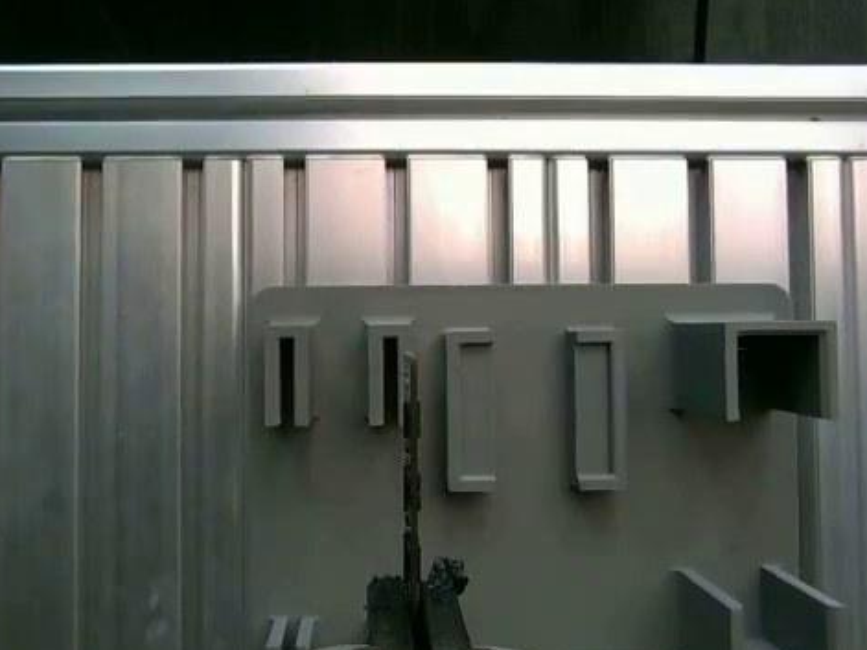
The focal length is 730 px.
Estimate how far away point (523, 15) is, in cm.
111.2
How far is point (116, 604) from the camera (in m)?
0.278
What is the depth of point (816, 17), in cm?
112.9
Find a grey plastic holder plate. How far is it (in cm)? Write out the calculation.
Location: (571, 566)
Edge pixels: (247, 476), (795, 473)
Size in pixels = √((795 - 247)² + (476 - 473)²) = 548 px
Real size ≈ 20.9 cm
Distance = focal length · real size / size in pixels = 730 · 20.9 / 548 = 27.8 cm
